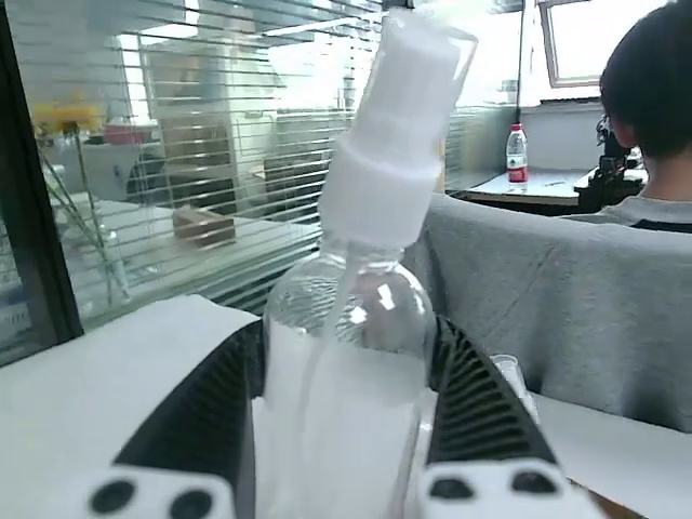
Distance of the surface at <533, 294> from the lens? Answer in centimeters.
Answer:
About 46.0 centimeters.
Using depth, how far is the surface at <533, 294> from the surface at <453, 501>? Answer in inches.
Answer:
About 16.4 inches.
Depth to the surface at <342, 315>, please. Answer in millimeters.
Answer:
About 117 millimeters.
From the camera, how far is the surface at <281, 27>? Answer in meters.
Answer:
About 1.046 meters.
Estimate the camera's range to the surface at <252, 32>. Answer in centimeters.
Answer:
About 98.8 centimeters.
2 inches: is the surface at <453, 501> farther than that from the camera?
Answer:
Yes.
